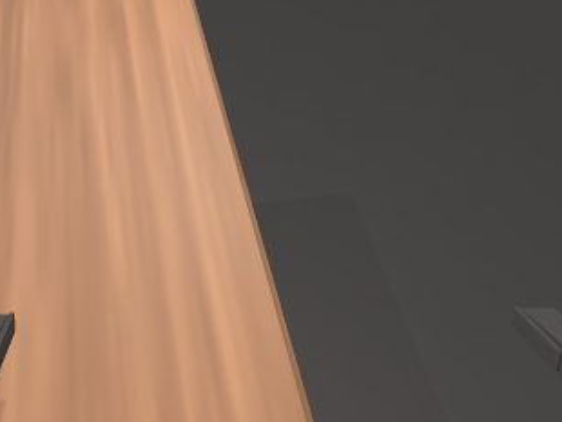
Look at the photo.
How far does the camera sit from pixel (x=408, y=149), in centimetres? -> 132.7 centimetres
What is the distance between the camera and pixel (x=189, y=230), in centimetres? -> 16.7 centimetres
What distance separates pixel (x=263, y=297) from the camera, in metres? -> 0.158 metres
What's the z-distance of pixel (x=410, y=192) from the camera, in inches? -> 49.4 inches
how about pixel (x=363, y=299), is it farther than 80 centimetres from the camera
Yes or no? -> yes
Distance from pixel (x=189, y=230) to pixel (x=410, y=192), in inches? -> 44.1 inches
